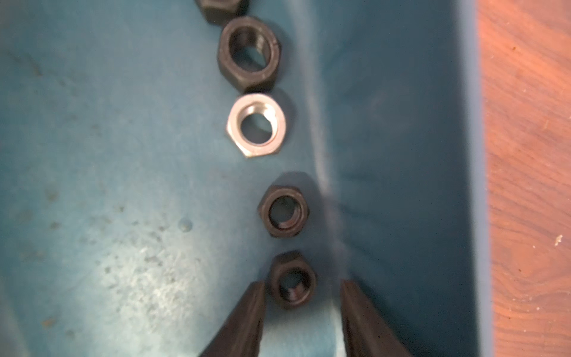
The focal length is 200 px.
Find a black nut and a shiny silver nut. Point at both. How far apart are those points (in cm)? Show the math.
Black nut: pixel (244, 32), depth: about 8.7 cm
Shiny silver nut: pixel (250, 104), depth: about 8.9 cm
Offset across the image: about 2.9 cm
Depth offset = 8.9 - 8.7 = 0.2 cm
Total distance = sqrt(offset across the image^2 + depth offset^2) = sqrt(2.9^2 + 0.2^2) = 2.9 cm
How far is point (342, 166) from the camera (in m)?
0.096
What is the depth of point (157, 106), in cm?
8.8
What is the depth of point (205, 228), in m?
0.095
